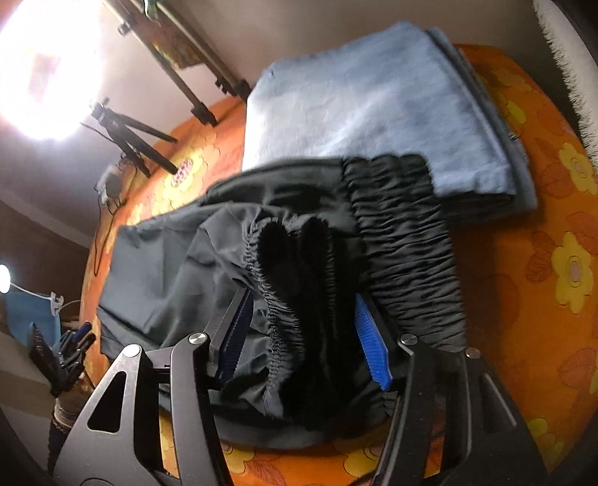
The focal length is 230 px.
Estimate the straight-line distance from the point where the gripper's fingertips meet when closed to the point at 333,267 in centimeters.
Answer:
3.7

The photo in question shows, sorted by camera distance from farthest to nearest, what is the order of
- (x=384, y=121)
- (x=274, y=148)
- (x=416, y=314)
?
(x=274, y=148)
(x=384, y=121)
(x=416, y=314)

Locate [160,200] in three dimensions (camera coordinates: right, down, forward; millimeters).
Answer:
(-224, -60, 325)

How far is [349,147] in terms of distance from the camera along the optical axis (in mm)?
170

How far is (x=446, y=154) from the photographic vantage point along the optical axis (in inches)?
5.19

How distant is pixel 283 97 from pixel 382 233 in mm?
191

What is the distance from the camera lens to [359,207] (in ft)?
0.375

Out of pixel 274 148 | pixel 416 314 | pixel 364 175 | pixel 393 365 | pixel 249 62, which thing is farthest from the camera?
pixel 249 62

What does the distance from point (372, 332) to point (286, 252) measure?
0.159 feet

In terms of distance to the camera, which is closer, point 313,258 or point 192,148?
point 313,258

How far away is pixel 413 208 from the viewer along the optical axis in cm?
10.7

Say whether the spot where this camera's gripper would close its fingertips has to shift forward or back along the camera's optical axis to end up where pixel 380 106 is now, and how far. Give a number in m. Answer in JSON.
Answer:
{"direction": "forward", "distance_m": 0.038}

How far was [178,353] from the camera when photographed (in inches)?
2.45

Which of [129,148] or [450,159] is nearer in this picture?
[450,159]

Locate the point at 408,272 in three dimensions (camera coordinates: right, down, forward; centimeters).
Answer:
(5.3, 1.7, 10.1)

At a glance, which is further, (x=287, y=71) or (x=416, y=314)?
(x=287, y=71)

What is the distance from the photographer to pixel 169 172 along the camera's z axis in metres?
0.351

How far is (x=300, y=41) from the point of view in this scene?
272mm

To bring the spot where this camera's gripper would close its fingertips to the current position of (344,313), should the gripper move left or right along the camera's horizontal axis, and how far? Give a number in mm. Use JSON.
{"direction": "right", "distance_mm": 21}

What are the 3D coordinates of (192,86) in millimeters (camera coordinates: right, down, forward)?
(-205, -291, 340)

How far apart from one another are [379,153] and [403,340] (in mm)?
134

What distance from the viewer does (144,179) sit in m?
0.406

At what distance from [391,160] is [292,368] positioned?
120 millimetres

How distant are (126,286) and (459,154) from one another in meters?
0.411

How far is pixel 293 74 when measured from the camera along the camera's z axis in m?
0.223

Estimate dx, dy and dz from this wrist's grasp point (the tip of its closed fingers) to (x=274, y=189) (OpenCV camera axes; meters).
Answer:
(-0.015, -0.064, 0.003)

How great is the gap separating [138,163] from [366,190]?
17.50 inches
